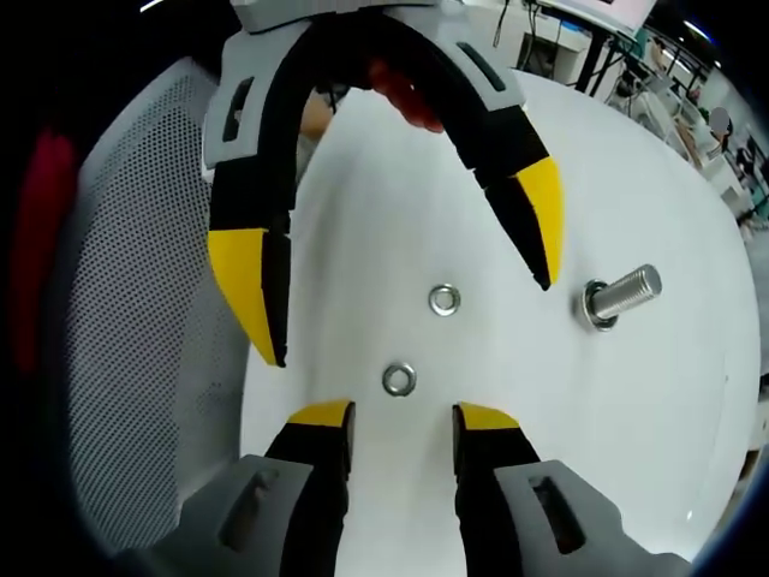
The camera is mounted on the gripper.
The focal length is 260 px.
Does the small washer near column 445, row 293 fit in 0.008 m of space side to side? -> no
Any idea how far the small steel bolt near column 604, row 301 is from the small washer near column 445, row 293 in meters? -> 0.104 m
